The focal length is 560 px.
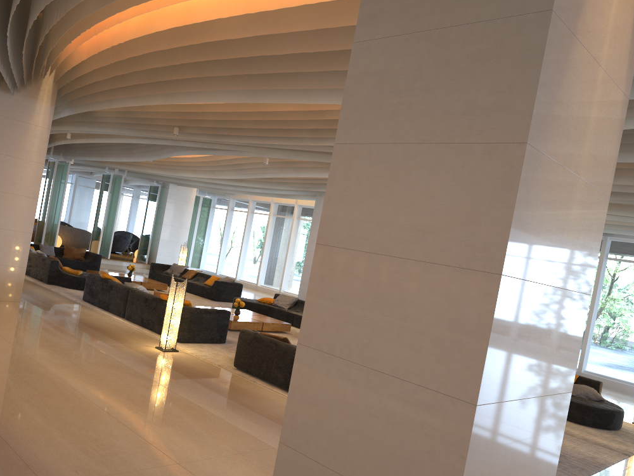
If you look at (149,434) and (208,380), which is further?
(208,380)

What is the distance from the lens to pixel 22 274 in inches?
401

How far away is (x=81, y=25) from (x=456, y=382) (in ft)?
21.7

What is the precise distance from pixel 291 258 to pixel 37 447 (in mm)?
16898

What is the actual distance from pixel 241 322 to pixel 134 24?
602cm

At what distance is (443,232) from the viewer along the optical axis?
2.85 meters

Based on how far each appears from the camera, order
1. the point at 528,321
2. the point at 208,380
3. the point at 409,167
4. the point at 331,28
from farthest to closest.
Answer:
the point at 208,380 → the point at 331,28 → the point at 409,167 → the point at 528,321

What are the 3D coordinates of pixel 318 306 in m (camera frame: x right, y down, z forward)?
(0.01, 0.41, 3.38)

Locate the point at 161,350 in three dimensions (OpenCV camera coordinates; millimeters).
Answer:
(-2276, 1646, 8270)

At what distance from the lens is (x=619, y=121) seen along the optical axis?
344 centimetres

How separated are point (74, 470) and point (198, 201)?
68.4ft

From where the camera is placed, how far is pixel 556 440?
11.1ft

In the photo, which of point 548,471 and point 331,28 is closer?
point 548,471

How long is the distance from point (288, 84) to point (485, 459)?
190 inches

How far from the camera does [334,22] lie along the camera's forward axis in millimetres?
5142

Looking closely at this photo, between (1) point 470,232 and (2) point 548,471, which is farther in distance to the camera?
(2) point 548,471

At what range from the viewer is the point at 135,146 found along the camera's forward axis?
15489mm

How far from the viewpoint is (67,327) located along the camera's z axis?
8.79m

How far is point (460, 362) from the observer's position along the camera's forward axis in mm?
2668

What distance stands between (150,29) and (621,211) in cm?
828

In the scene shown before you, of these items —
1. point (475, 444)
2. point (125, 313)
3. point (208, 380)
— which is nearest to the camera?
point (475, 444)

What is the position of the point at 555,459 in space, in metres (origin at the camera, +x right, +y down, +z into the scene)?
(1.50, 1.38, 3.40)

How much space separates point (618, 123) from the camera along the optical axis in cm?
343
